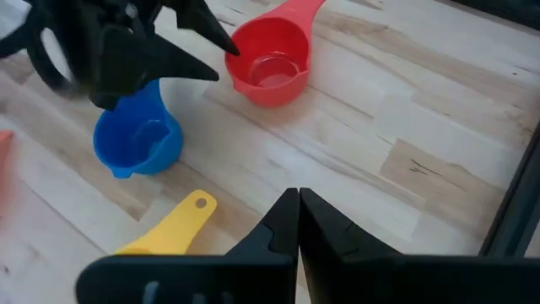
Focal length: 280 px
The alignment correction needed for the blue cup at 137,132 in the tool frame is 16.3 centimetres left and 3.0 centimetres down.
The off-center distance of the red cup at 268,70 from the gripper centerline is 1.6 centimetres left.
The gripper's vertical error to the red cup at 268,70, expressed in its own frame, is 3.4 centimetres up.
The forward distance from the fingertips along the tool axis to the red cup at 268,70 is 23.0 centimetres.
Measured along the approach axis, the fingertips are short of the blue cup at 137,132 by 20.0 centimetres.
